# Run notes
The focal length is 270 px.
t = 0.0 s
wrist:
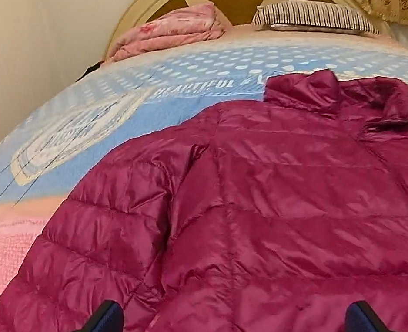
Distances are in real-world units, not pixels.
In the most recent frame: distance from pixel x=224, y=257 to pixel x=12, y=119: 6 feet
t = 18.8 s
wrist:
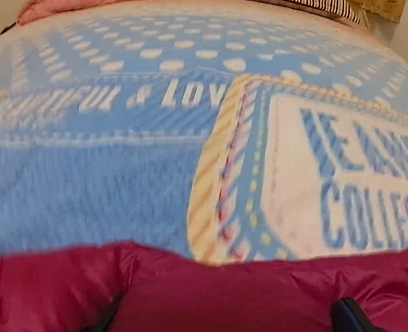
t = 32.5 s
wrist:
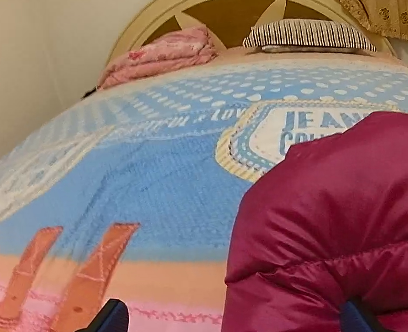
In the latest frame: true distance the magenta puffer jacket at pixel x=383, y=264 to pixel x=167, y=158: 1 foot
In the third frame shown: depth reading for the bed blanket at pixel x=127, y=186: 1 foot
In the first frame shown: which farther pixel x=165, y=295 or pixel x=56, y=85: Pixel x=56, y=85
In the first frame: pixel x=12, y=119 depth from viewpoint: 5 feet
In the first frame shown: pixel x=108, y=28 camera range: 5 feet
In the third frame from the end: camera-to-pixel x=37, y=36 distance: 5 feet
